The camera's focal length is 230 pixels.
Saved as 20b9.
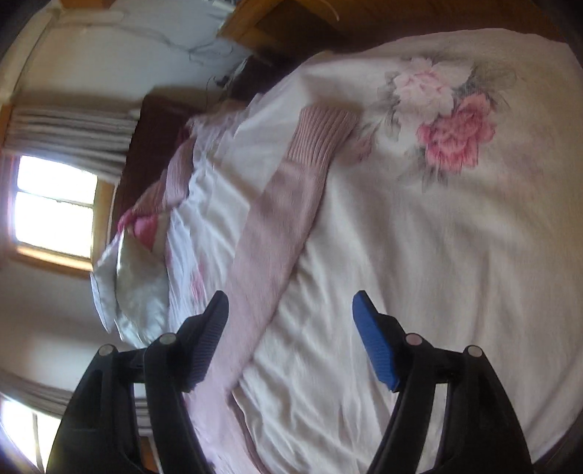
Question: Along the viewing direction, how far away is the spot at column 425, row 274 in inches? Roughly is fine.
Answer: From where the picture was taken, the spot at column 425, row 274 is about 6 in away.

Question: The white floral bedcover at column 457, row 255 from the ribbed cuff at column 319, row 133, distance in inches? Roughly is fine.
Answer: The Euclidean distance from the white floral bedcover at column 457, row 255 to the ribbed cuff at column 319, row 133 measures 8 in.

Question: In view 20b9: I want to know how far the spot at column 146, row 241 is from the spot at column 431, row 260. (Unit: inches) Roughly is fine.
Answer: The real-world distance between the spot at column 146, row 241 and the spot at column 431, row 260 is approximately 48 in.

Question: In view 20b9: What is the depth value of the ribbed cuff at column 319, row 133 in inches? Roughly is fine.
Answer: The ribbed cuff at column 319, row 133 is at a depth of 10 in.

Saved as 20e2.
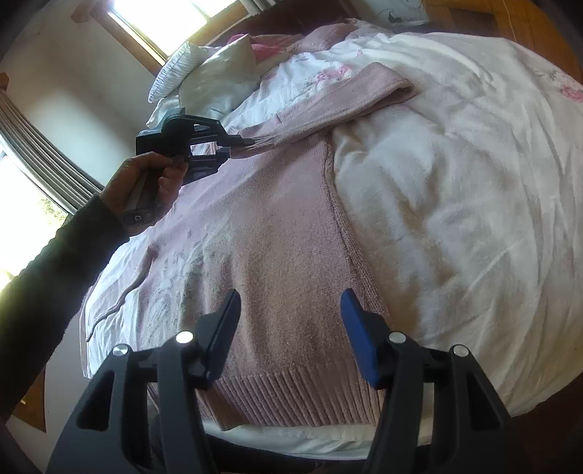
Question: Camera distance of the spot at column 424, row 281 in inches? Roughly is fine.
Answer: The z-distance from the camera to the spot at column 424, row 281 is 6 in.

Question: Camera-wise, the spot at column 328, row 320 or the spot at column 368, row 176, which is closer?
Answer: Weighing the spot at column 328, row 320 against the spot at column 368, row 176 for camera distance, the nearer is the spot at column 328, row 320.

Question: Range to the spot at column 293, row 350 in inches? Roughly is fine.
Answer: Relative to the camera, the spot at column 293, row 350 sits at a depth of 7 in.

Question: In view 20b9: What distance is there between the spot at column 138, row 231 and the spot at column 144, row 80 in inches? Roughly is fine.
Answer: Measured point to point, the spot at column 138, row 231 and the spot at column 144, row 80 are 53 in apart.

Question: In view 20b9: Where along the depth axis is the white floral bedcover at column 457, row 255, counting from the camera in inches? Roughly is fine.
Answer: The white floral bedcover at column 457, row 255 appears at a camera distance of 5 in.

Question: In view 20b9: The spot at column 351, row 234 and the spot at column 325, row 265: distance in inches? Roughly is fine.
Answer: The actual distance between the spot at column 351, row 234 and the spot at column 325, row 265 is close to 2 in.

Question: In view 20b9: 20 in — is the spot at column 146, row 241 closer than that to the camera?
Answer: Nope.

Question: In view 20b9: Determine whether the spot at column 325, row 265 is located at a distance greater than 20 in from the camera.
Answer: Nope.

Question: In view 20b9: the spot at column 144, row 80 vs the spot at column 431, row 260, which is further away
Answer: Between the spot at column 144, row 80 and the spot at column 431, row 260, the greater distance from the camera belongs to the spot at column 144, row 80.

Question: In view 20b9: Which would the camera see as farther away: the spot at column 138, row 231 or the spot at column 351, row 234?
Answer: Comparing the spot at column 351, row 234 and the spot at column 138, row 231, the more distant object is the spot at column 138, row 231.

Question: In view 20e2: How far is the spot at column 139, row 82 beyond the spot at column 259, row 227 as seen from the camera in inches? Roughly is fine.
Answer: How much farther the spot at column 139, row 82 is than the spot at column 259, row 227 from the camera: 46 in.

